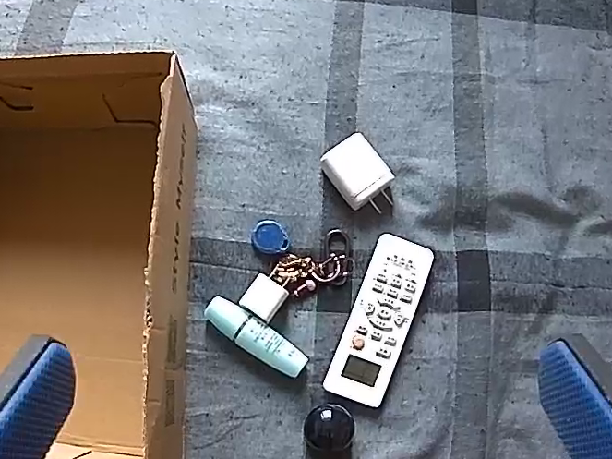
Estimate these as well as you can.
To get the white charger at pixel (356, 175) over to the mint tube at pixel (255, 334), would it have to go right or left in the image?
Answer:
left
Keeping the white remote at pixel (379, 316) where it is, which way must the mint tube at pixel (255, 334) be moved to reach it, right or left?
Answer:
right
At a 0.1 m opening, is the white charger at pixel (356, 175) too wide for the gripper fingers?
Answer:
no
in the photo, does the white charger at pixel (356, 175) have to go down or up to get to the small dark ball at pixel (329, 427)?
Answer:
down
From the white remote at pixel (379, 316) to the small dark ball at pixel (329, 427): what is the 3D move in camera-relative left/right, up/down and forward/back? Roughly is fine.
Answer:
0.04 m left / 0.07 m down / 0.05 m back
